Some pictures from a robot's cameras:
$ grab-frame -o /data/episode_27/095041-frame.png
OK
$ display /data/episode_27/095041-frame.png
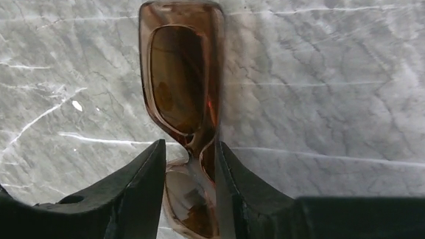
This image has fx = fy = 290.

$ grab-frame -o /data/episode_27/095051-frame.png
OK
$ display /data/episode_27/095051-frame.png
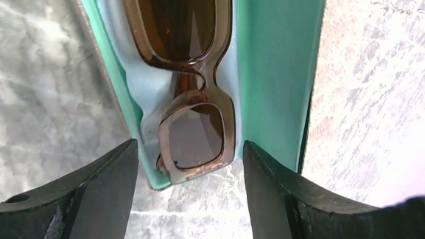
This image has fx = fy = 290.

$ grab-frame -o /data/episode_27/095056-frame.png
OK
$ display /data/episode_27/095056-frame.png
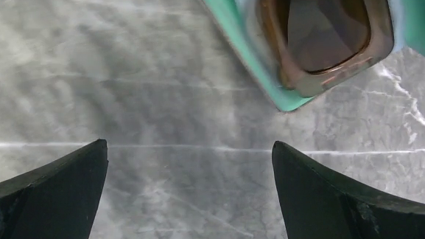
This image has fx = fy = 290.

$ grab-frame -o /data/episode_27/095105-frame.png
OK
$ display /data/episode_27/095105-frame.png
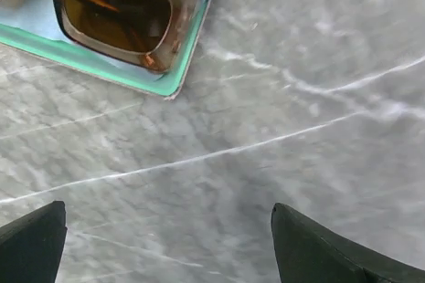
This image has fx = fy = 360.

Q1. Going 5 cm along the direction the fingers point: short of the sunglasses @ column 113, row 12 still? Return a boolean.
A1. true

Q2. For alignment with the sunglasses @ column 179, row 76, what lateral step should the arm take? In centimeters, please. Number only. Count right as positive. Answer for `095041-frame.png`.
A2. -0.4

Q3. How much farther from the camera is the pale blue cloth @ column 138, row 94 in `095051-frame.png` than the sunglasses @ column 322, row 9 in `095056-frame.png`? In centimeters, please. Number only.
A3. 3.4

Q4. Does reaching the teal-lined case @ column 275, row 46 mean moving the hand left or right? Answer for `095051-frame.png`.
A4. right

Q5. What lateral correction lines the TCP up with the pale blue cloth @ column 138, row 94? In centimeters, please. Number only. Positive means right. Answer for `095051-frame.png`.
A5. -2.5

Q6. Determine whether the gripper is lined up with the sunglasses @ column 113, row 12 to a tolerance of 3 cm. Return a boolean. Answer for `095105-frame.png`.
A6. false

